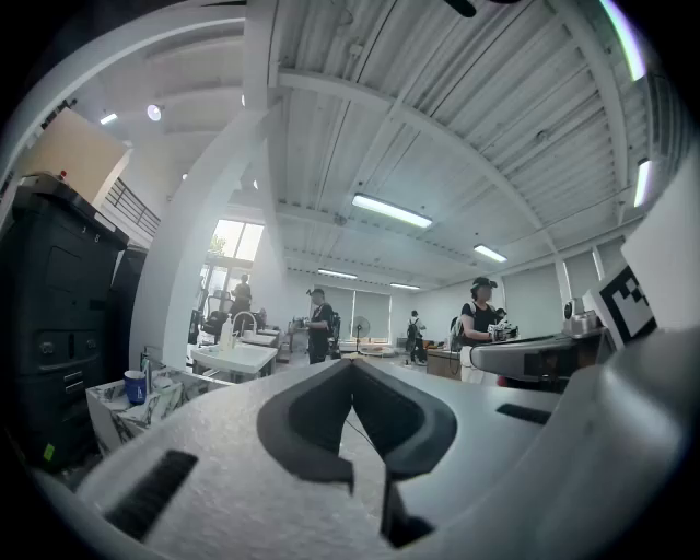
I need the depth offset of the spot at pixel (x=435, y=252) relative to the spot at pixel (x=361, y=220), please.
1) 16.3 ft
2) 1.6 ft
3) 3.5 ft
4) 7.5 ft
2

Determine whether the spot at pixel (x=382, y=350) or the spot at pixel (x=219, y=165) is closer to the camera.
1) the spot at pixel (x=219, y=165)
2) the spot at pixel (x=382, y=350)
1

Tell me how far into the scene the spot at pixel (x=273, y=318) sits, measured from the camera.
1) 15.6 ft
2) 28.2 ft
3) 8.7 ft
1

